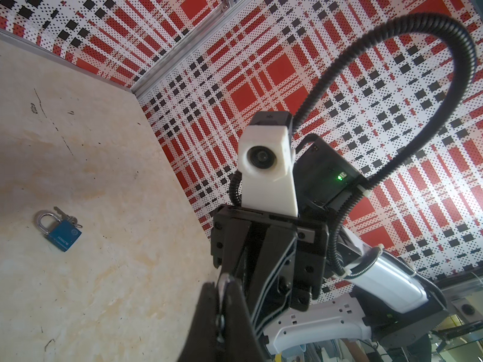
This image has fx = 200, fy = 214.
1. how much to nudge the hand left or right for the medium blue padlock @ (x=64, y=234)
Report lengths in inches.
left 9.5 in
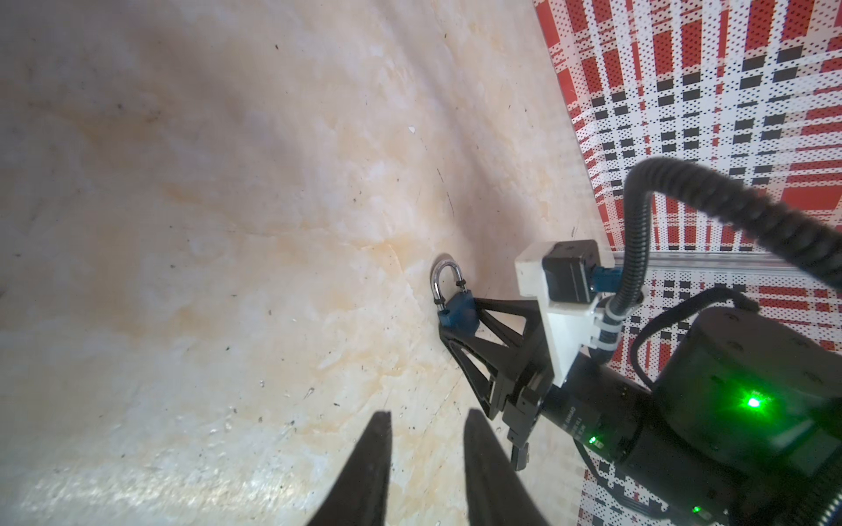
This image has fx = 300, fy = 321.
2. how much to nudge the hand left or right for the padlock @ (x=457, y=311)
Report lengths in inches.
right 1.2 in
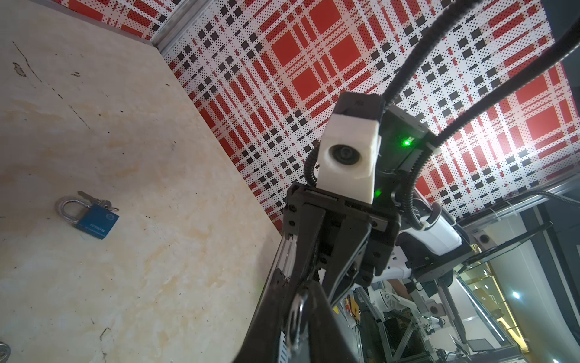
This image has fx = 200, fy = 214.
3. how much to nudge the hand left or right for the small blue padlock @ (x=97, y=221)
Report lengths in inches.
left 10.6 in
